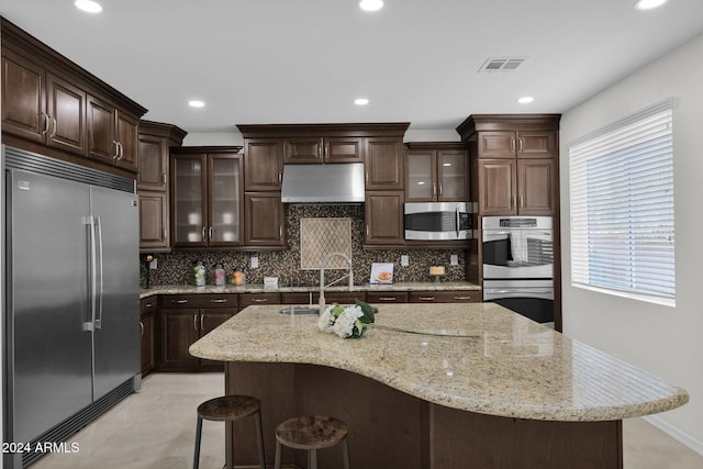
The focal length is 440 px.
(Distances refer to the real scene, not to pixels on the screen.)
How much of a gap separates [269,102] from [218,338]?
2460 millimetres

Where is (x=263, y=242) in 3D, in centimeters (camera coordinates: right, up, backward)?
(-97, -8, -482)

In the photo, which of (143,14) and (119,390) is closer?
(143,14)

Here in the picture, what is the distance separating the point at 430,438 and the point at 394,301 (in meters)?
2.94

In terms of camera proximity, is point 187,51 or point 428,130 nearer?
point 187,51

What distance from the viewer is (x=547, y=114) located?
4445 mm

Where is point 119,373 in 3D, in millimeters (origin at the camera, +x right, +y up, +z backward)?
(-1858, -1115, -3510)

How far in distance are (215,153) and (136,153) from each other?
967 millimetres

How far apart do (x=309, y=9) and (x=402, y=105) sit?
1.86 metres

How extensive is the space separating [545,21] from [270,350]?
234 centimetres

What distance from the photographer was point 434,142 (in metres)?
4.79

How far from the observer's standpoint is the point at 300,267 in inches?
201

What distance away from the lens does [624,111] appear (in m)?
3.43

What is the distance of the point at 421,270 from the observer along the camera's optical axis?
509 centimetres

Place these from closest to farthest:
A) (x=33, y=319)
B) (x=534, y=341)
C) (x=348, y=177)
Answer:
1. (x=534, y=341)
2. (x=33, y=319)
3. (x=348, y=177)

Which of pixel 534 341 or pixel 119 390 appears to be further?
pixel 119 390

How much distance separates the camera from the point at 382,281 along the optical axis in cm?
489

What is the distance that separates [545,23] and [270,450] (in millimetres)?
2869

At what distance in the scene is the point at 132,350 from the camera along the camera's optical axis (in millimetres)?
3709

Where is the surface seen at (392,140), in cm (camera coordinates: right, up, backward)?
(45, 102, -476)

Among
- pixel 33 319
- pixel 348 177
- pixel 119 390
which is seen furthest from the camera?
pixel 348 177

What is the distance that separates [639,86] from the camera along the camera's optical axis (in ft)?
10.6

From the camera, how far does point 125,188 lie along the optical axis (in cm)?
372
